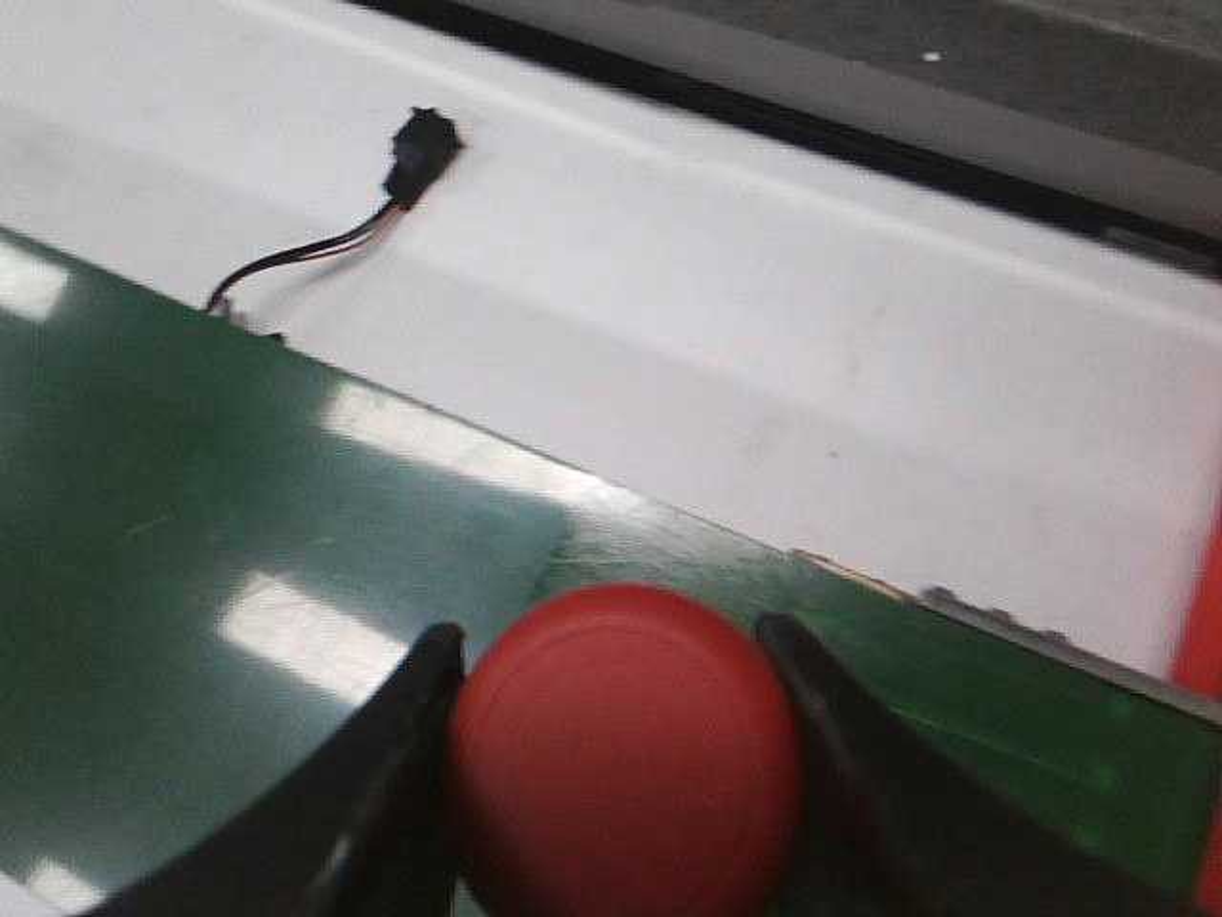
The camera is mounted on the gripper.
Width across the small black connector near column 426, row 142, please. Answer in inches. 0.9 in
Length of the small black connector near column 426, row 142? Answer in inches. 1.5 in
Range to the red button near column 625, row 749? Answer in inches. 3.5 in
